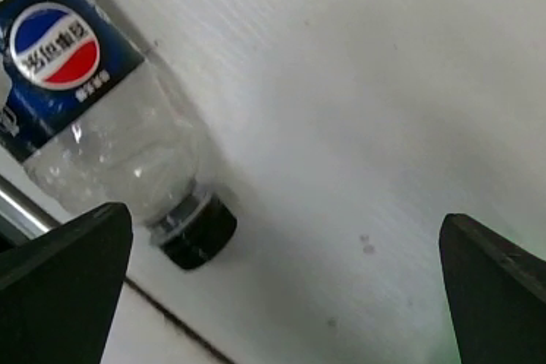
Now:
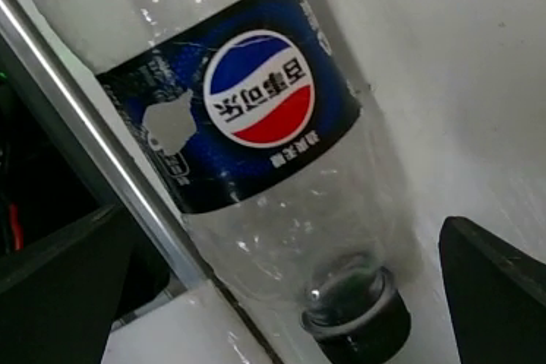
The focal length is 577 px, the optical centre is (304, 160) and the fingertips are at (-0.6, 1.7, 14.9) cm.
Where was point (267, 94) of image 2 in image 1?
[60, 48]
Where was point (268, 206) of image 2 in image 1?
[81, 132]
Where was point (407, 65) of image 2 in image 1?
[176, 23]
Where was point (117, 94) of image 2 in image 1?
out of view
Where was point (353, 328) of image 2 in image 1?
[184, 227]
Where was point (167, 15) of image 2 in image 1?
out of view
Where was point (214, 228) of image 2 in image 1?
[46, 164]
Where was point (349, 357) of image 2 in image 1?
[189, 255]
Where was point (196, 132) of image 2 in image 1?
[13, 86]
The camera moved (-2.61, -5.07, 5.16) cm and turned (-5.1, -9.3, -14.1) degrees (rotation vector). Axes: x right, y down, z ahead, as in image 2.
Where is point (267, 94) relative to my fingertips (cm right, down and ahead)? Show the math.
In image 1: (60, 48)
Lens distortion: small
With the camera's turn undone = (60, 48) rotated by (5.1, 9.3, 14.1) degrees = (198, -43)
Shift in y = -43 - 94 = -137 px
Pixels from centre = -43 - 160 = -203 px
Depth = (focal length · move down - pixels from centre · move ahead) / shift = (577 · (-5.07) - (-203) · 5.16) / (-137) = (-2925.39 - (-1047.48)) / (-137) = -1877.91 / (-137) = 13.7 cm
Right of the camera = (x - centre x) · depth / focal length = (267 - 304) · 13.7 / 577 = -0.9 cm
Down from the camera = (y - centre y) · depth / focal length = (94 - 160) · 13.7 / 577 = -1.6 cm
From the fingertips = (right, down, depth) - fingertips = (-0.9, -1.6, 13.7) - (-0.6, 1.7, 14.9) = (-0.3, -3.3, -1.2) cm
If I closed now, would that point be between the fingertips? no
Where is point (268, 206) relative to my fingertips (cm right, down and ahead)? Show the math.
In image 1: (81, 132)
Lens distortion: small
With the camera's turn undone = (81, 132) rotated by (5.1, 9.3, 14.1) degrees = (199, 42)
Shift in y = 42 - 206 = -164 px
Pixels from centre = 42 - 160 = -118 px
Depth = (focal length · move down - pixels from centre · move ahead) / shift = (577 · (-5.07) - (-118) · 5.16) / (-164) = (-2925.39 - (-608.88)) / (-164) = -2316.51 / (-164) = 14.1 cm
Right of the camera = (x - centre x) · depth / focal length = (268 - 304) · 14.1 / 577 = -0.9 cm
Down from the camera = (y - centre y) · depth / focal length = (206 - 160) · 14.1 / 577 = 1.1 cm
From the fingertips = (right, down, depth) - fingertips = (-0.9, 1.1, 14.1) - (-0.6, 1.7, 14.9) = (-0.3, -0.6, -0.8) cm
If I closed now, would that point be between the fingertips? yes
